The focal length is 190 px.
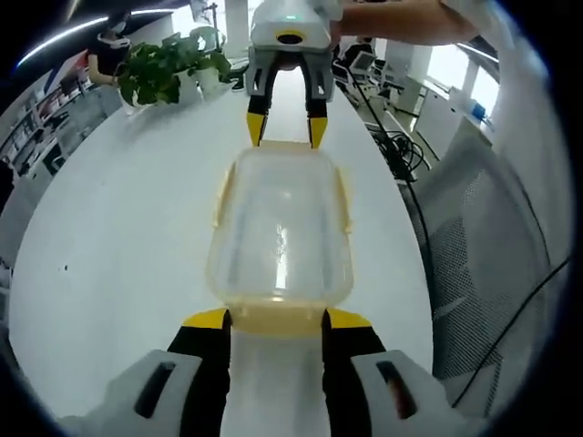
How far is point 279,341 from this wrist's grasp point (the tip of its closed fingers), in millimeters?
78

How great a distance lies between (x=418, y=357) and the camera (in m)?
0.139

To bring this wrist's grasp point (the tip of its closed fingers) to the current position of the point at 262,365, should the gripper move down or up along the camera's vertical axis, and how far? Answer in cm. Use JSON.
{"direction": "down", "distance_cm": 9.0}

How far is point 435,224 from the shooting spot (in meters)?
0.228

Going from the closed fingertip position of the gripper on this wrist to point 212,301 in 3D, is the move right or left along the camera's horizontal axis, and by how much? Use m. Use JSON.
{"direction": "left", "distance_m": 0.076}

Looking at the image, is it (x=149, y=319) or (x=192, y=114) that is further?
(x=192, y=114)

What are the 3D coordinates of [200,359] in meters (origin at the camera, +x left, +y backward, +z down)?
(0.035, -0.058, 0.056)

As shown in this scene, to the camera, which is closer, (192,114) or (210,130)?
(210,130)

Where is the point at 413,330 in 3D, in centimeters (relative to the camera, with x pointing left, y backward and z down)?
(-14.5, -16.0, 12.6)

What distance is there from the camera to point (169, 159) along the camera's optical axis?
0.323m

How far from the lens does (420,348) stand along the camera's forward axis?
0.145 meters

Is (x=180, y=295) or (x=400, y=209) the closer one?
(x=180, y=295)

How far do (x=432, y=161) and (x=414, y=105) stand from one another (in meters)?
1.420

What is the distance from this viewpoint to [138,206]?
257 millimetres

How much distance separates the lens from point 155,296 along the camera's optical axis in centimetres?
18.0

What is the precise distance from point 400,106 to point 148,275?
3.664m

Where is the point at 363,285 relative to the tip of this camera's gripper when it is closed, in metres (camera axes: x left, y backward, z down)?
(-0.088, -0.071, 0.022)

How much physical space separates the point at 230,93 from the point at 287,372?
72.5 cm

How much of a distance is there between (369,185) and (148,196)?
1.209ft

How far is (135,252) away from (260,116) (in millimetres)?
250

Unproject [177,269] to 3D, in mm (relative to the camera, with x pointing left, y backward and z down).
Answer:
(133, -202, 58)

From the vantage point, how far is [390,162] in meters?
0.521

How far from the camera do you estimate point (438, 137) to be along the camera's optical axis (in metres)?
1.730

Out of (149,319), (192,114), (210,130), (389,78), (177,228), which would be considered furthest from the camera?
(389,78)

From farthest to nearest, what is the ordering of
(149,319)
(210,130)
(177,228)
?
(210,130), (177,228), (149,319)

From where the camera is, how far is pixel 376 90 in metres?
2.616

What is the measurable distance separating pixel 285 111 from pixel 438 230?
16.60 inches
